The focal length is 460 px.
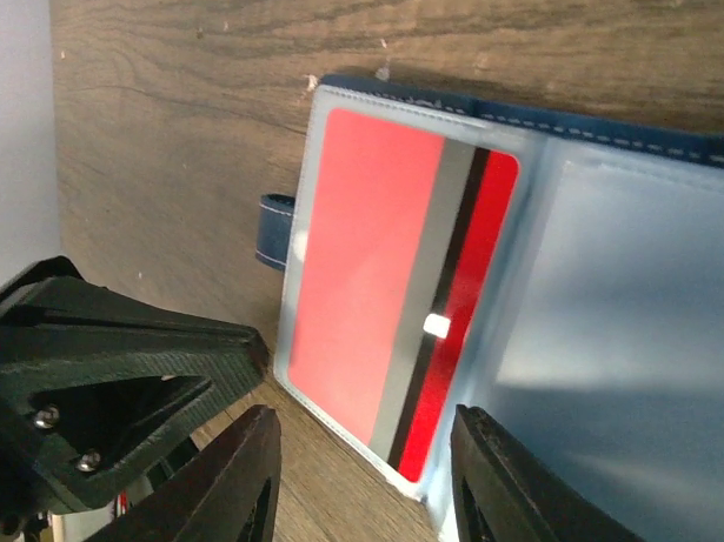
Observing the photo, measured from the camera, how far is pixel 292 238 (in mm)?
136

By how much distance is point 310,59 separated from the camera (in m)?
0.148

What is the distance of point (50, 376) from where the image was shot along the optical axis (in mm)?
126

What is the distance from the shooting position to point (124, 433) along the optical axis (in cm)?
15.4

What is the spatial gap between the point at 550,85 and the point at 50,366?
0.144 m

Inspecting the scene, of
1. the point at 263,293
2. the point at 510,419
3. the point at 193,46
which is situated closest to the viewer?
the point at 510,419

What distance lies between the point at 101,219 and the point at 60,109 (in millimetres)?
164

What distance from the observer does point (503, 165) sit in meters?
0.088

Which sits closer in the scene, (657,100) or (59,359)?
(657,100)

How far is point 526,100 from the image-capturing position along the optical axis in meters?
0.096

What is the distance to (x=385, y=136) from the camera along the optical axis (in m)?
0.106

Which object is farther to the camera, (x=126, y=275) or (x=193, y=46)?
(x=126, y=275)

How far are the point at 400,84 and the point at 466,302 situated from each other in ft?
0.204

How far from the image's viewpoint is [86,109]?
370 millimetres

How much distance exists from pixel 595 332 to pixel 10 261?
0.655 meters

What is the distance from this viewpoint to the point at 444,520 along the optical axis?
0.115 meters

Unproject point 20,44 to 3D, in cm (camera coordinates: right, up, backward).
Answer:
(-36.4, 24.2, -48.1)

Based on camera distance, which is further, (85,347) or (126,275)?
(126,275)

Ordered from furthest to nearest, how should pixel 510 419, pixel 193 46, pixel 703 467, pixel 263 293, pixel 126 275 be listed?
pixel 126 275 → pixel 193 46 → pixel 263 293 → pixel 510 419 → pixel 703 467

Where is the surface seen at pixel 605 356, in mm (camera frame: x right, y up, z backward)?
(41, -14, -76)

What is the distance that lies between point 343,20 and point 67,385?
0.133 metres

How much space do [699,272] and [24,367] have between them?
154mm

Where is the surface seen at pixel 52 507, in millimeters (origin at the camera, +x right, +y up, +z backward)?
(-100, -77, -147)
